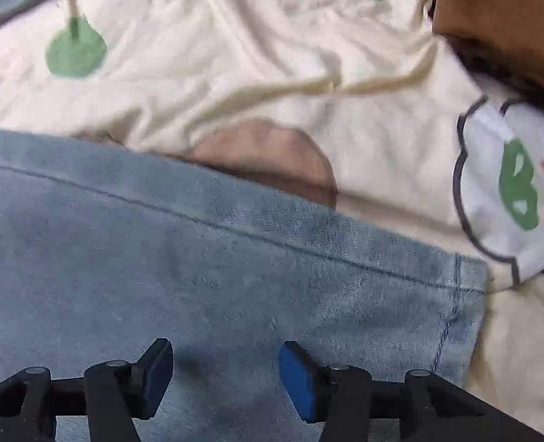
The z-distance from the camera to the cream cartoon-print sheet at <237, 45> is 217 mm.
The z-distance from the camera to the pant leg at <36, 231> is 169 mm.
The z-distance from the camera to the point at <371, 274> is 152 mm.
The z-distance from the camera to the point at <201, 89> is 190 mm.
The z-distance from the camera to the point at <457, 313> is 147 mm.
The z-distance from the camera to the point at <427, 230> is 163 mm.
